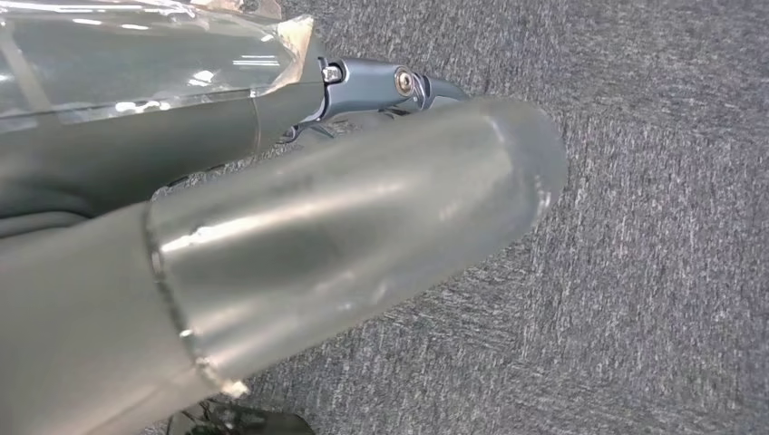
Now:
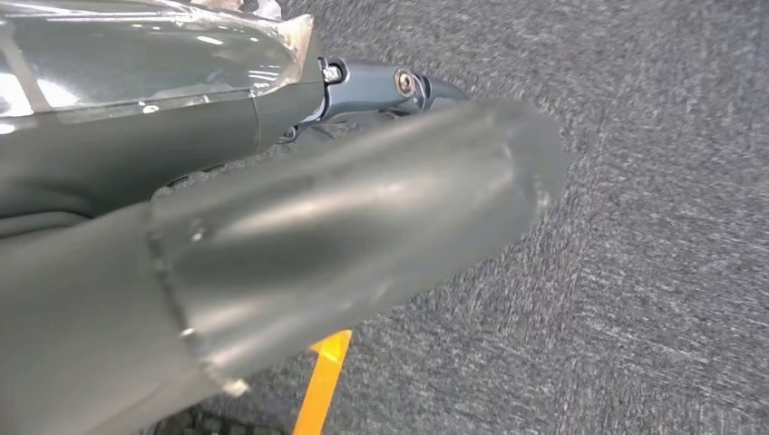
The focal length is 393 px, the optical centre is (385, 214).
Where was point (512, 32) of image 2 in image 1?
out of view
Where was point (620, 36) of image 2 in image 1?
out of view
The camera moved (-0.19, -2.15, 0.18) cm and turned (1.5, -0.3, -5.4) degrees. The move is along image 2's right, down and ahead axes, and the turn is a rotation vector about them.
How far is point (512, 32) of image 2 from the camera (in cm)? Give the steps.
Match in image 1: out of view, so can't triangulate
Depth by eye: about 58.3 cm
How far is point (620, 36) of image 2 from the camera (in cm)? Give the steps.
Match in image 1: out of view, so can't triangulate
Depth by eye: about 58.7 cm
